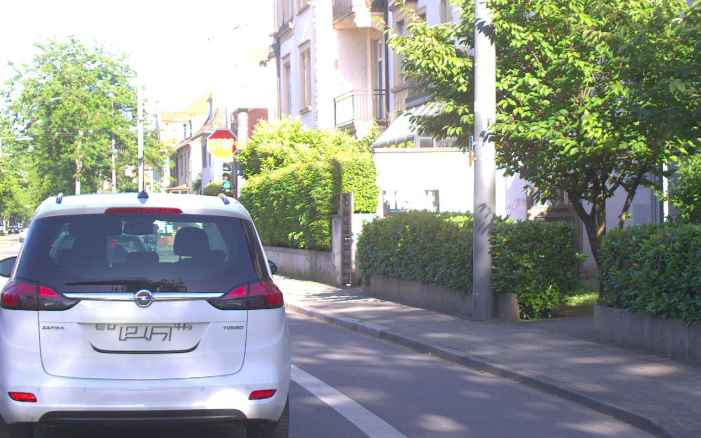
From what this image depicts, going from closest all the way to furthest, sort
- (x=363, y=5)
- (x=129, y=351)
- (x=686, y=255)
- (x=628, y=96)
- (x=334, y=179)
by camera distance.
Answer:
(x=129, y=351) < (x=686, y=255) < (x=628, y=96) < (x=334, y=179) < (x=363, y=5)

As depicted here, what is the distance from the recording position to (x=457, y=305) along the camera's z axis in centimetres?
2313

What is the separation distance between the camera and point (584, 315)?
822 inches

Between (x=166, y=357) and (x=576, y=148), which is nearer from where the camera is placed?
(x=166, y=357)

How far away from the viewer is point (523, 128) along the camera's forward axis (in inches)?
788

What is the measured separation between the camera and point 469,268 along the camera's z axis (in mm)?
21993

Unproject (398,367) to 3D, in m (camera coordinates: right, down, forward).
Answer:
(0.49, 1.50, 15.88)

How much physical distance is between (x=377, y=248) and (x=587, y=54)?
960 centimetres

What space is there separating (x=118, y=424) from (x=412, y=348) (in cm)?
995

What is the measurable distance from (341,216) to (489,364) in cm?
1620

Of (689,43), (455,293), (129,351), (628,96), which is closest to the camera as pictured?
(129,351)

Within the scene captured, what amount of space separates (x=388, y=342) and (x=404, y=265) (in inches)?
271

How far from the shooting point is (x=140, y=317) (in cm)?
874

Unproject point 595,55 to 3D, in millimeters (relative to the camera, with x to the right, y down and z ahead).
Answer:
(3120, -2064, 19982)

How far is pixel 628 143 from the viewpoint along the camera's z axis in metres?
19.7

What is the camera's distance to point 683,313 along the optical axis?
14.9 m

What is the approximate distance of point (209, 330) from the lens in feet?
28.8

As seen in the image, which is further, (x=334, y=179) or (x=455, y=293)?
(x=334, y=179)

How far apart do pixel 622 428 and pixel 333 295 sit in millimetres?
17330

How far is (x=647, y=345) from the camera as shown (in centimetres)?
1578

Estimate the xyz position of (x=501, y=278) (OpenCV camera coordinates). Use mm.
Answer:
(1949, 756, 20207)

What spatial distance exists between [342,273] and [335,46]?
21665 mm

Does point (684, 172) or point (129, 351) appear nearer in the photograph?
point (129, 351)
